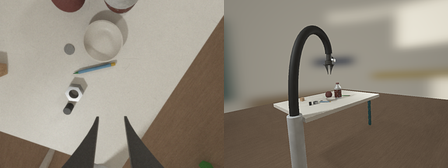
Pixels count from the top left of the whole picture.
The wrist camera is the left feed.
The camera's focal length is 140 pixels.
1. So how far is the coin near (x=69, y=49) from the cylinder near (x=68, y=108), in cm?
Close to 14.7 cm.
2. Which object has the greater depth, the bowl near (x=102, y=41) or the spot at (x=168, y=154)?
My answer is the spot at (x=168, y=154).
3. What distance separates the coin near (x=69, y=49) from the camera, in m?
The depth is 0.328 m.
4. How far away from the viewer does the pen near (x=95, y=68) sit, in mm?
It's about 336 mm away.
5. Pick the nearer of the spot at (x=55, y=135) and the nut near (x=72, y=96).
The nut near (x=72, y=96) sits closer.
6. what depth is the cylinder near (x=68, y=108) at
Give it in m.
About 0.359 m.
